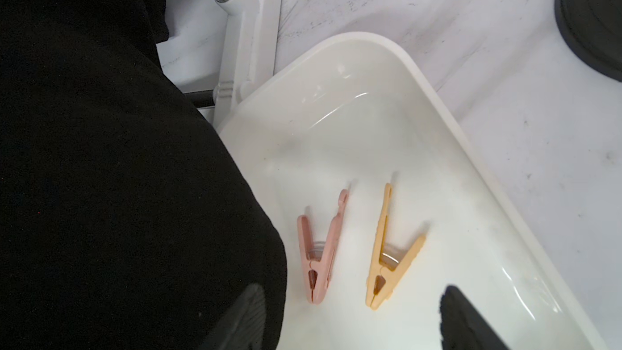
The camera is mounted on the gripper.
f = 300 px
Pushing the white tray at 413,137 from its left side in the image, would it travel toward the edge or the middle of the photo?

the edge

Should a rope on the white tray at 413,137 be pulled leftwards to centre it in the frame?

yes

